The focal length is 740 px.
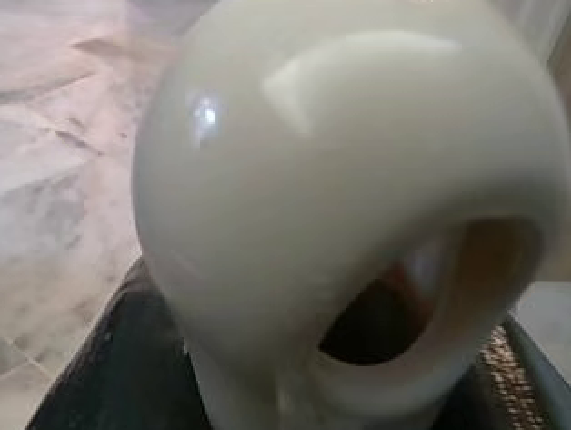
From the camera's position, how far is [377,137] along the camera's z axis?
5.7cm

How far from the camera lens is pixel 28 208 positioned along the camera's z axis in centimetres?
133.8

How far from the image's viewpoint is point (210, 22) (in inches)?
2.52

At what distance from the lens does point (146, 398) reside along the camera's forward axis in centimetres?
6.1

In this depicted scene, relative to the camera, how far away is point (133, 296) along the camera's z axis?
0.070 meters

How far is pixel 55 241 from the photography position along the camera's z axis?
127.8cm

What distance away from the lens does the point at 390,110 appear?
57 mm

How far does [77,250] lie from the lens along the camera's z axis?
1272 mm
